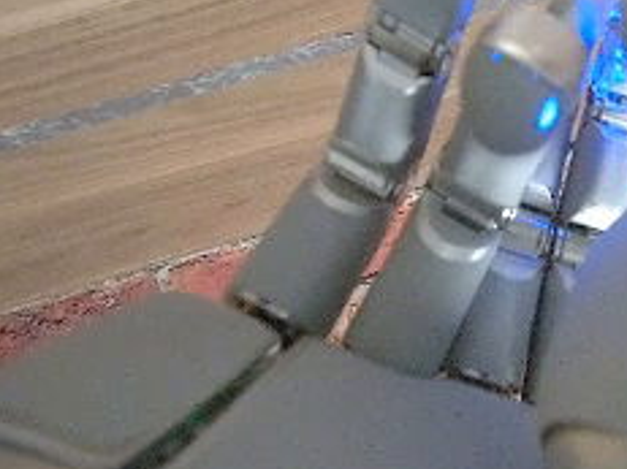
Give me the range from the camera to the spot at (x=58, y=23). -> Somewhere near 323 millimetres.
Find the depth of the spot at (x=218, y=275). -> That's 648 millimetres.
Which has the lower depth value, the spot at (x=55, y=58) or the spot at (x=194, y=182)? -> Looks like the spot at (x=55, y=58).
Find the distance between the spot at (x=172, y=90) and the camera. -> Around 383 millimetres.
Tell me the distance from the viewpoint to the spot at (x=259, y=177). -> Close to 516 millimetres.
